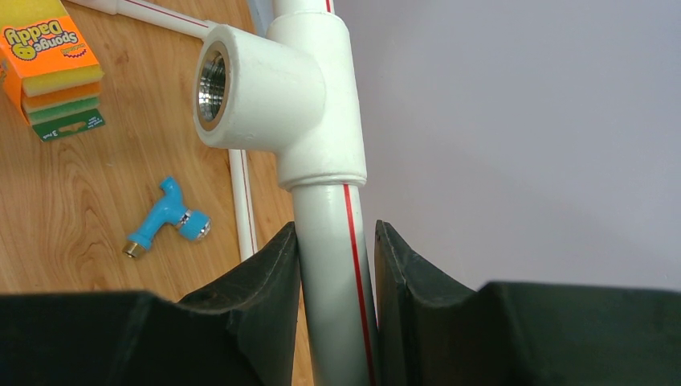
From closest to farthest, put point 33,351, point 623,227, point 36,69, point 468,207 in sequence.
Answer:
point 33,351, point 36,69, point 623,227, point 468,207

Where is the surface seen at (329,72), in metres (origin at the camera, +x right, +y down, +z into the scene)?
(-0.003, -0.041, 0.120)

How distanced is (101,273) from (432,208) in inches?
17.24

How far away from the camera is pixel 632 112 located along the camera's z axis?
355 millimetres

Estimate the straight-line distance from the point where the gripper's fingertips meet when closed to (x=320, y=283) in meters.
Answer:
0.04

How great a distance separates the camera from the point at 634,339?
0.102 feet

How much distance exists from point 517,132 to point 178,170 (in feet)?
1.47

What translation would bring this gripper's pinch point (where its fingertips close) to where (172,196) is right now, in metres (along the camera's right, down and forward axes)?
(-0.207, -0.011, 0.293)

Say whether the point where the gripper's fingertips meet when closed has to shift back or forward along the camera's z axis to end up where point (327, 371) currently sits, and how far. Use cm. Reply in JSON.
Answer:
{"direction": "back", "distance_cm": 3.8}

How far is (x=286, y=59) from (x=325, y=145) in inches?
1.16

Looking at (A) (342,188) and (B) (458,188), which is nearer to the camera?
(A) (342,188)

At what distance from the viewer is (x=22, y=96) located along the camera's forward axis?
1.092 ft

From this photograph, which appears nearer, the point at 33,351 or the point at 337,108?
the point at 33,351

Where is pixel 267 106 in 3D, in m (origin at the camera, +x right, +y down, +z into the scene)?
(-0.021, -0.025, 0.102)

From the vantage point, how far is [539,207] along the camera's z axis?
0.43 meters

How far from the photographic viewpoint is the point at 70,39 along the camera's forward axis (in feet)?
1.15

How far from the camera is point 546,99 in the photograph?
1.310 ft

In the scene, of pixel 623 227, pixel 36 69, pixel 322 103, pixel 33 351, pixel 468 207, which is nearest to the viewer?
pixel 33 351

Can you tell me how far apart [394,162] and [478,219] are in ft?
0.49

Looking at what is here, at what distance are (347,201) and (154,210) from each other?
0.39 m

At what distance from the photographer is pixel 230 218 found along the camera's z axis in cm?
51.8

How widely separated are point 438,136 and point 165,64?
0.40 meters

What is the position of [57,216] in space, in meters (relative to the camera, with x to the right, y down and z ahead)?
(-0.304, 0.028, 0.370)

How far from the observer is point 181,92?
1.637ft

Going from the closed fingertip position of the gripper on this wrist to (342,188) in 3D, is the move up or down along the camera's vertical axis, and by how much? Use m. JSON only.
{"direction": "up", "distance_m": 0.019}

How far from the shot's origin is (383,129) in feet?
1.78

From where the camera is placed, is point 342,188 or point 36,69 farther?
point 36,69
